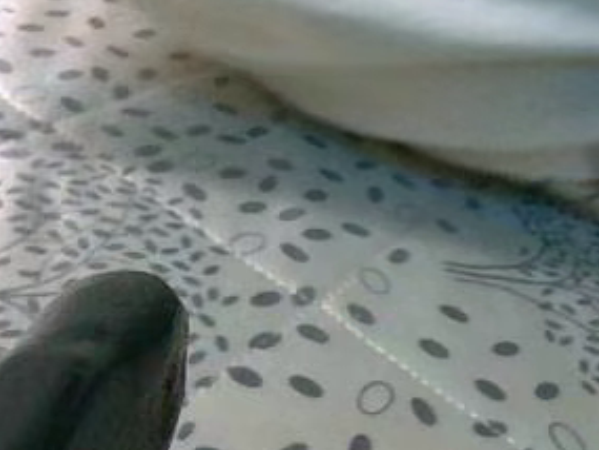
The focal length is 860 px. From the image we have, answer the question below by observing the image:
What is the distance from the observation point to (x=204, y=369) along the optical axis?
0.203 meters

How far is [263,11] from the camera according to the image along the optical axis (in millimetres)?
217

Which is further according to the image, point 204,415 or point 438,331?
point 438,331

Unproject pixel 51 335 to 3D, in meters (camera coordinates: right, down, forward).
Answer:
(-0.023, 0.010, 0.084)

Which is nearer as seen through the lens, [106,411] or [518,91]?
[106,411]

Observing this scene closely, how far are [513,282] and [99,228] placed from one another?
11.7 centimetres

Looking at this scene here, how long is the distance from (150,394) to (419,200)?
0.194 meters

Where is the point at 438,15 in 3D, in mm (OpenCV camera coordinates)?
(33, -49, 205)

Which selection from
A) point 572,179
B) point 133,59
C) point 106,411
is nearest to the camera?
point 106,411

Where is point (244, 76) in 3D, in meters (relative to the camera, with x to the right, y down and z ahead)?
(-0.018, -0.052, 0.310)

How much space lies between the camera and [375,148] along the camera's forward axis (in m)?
0.291

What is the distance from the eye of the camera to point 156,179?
10.11 inches

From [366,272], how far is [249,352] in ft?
0.154

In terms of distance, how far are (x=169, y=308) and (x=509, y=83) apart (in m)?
0.147

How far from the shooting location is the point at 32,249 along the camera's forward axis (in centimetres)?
22.5

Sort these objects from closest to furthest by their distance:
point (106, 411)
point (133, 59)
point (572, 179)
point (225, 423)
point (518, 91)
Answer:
point (106, 411) < point (225, 423) < point (518, 91) < point (572, 179) < point (133, 59)

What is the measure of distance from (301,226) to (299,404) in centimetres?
6.6

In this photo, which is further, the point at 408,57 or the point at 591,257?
the point at 591,257

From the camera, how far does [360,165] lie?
0.281m

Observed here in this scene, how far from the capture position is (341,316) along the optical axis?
0.738ft

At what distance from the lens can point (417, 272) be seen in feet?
0.802

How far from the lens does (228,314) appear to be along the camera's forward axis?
0.218 metres

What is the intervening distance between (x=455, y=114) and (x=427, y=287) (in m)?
0.048
